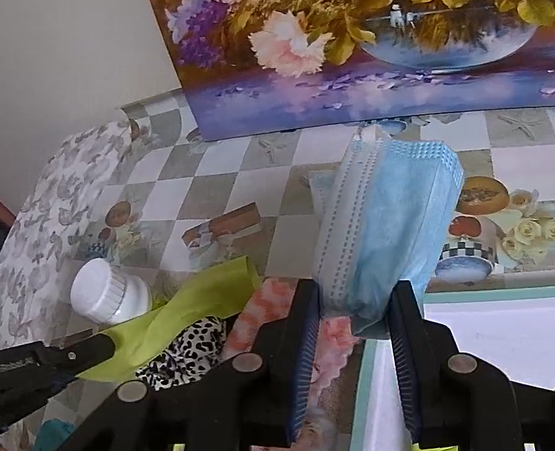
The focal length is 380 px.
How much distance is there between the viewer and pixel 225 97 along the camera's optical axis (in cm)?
42.7

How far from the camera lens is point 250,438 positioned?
68 mm

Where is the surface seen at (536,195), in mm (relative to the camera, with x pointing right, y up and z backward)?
(209, 21, -259)

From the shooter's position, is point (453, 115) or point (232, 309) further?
point (453, 115)

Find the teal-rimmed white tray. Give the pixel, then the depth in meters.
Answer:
(548, 337), 0.203 meters

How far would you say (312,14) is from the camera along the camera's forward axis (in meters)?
0.325

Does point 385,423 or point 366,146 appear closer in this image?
point 366,146

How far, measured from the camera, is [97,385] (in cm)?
35.2

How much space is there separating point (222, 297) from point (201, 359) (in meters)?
0.049

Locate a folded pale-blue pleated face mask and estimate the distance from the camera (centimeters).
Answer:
(386, 225), 11.6 centimeters

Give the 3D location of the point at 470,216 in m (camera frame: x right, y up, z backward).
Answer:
(0.154, 0.005, -0.278)

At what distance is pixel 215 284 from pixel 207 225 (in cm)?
14.0

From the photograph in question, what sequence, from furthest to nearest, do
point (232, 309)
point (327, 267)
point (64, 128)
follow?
point (64, 128), point (232, 309), point (327, 267)

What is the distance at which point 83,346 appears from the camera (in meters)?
0.227

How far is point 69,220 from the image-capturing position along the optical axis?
545 millimetres

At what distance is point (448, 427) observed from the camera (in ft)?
0.198

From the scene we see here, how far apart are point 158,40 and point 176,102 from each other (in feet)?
0.326

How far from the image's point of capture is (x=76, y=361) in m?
0.216

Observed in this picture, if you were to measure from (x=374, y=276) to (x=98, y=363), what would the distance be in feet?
0.710
